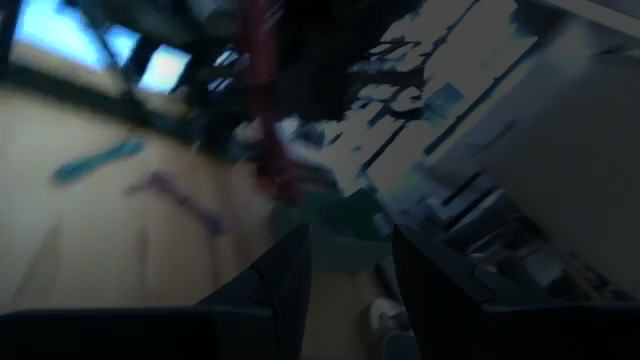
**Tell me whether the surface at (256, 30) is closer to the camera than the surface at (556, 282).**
Yep.

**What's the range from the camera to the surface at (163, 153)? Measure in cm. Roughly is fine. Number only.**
61

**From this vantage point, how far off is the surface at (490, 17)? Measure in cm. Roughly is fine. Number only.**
390

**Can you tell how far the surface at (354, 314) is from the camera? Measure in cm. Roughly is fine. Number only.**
62

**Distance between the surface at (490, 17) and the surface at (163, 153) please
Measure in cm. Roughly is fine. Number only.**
445

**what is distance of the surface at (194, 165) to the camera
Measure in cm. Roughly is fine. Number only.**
64

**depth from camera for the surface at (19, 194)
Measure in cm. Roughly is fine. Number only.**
40

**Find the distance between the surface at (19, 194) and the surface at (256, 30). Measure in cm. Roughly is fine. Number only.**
40

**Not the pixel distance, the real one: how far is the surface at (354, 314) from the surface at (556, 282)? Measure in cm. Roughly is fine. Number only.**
300

